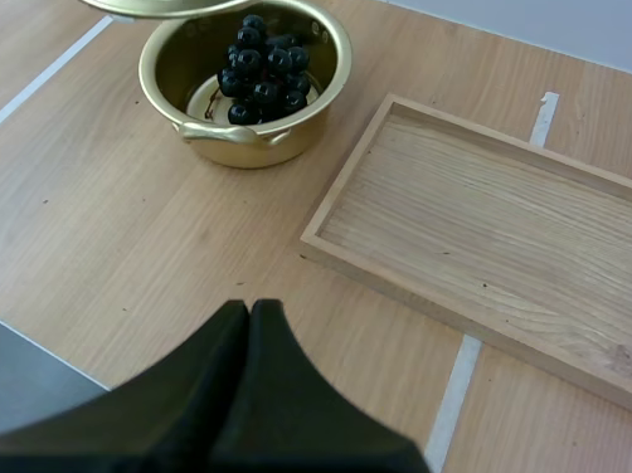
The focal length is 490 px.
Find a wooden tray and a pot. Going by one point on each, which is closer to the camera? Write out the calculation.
Wooden tray: pixel (568, 263), depth ≈ 34.6 cm
Pot: pixel (184, 52), depth ≈ 42.7 cm
Comparison: 34.6 < 42.7
Answer: wooden tray
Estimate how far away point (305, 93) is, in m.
0.384
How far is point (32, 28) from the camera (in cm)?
51.9
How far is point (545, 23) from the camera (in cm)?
46.1
